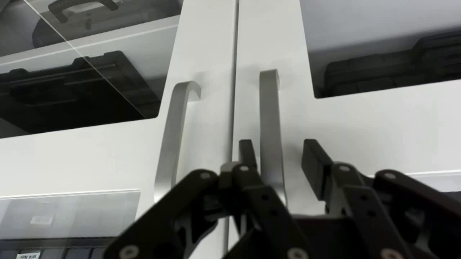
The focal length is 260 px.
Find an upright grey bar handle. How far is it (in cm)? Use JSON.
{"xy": [270, 115], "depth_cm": 16.6}
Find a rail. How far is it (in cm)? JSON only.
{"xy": [389, 133], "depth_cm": 16.7}
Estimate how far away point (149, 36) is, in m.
0.400
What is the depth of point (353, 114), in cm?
17.9
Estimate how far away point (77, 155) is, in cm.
22.1
